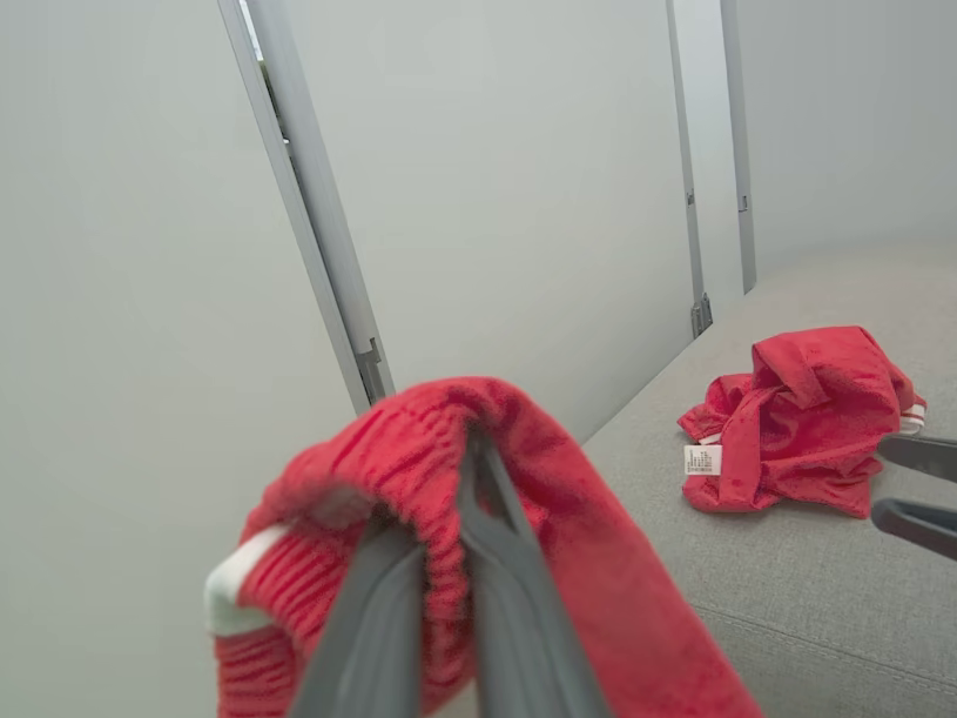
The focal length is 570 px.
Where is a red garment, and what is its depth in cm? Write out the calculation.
Position in the image: (796, 418)
Endpoints: (798, 499), (805, 330)
Size in pixels = √((805 - 798)² + (499 - 330)²) = 169 px
True size ≈ 13.3 cm
Depth = focal length · true size / size in pixels = 570 · 13.3 / 169 = 44.9 cm
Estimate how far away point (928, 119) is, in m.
1.092
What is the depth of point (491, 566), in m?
0.068
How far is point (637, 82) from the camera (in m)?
1.217
